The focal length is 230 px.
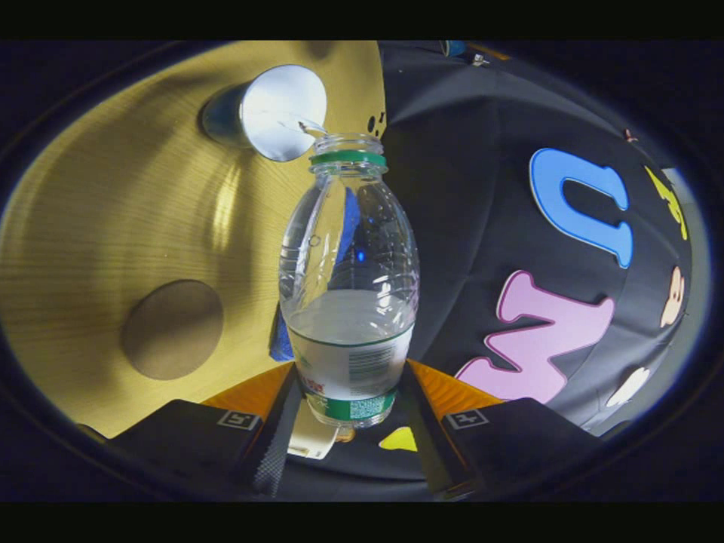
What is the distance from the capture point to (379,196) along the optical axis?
0.094m

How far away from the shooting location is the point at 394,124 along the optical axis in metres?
0.481

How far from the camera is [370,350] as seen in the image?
3.83 inches

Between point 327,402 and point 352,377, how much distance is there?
0.032m

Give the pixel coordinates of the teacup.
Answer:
(274, 113)

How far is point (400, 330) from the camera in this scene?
102 mm

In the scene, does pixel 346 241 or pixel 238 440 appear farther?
pixel 346 241

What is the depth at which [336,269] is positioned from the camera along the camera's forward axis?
0.297 feet

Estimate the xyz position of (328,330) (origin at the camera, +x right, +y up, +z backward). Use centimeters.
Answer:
(-1.4, -2.9, -9.4)

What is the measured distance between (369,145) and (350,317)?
0.294 ft

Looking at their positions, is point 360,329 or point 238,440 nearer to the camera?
point 238,440

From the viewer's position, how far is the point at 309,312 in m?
0.095

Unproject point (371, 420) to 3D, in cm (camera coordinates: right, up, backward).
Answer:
(0.8, -11.0, -11.9)

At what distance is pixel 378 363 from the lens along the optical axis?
0.102 metres

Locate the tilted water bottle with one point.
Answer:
(349, 301)

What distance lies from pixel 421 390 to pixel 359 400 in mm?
36

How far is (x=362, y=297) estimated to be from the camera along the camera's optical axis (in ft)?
0.304

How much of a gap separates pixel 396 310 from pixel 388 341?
0.017 meters
